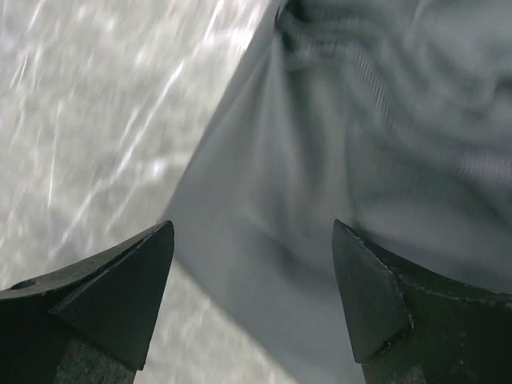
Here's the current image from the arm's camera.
Measured left/right from the fingertips, the grey cloth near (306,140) sits 3.0 cm to the right.
In the pointing direction, the distance still to close between the jaws and the grey cloth is 5.8 cm.
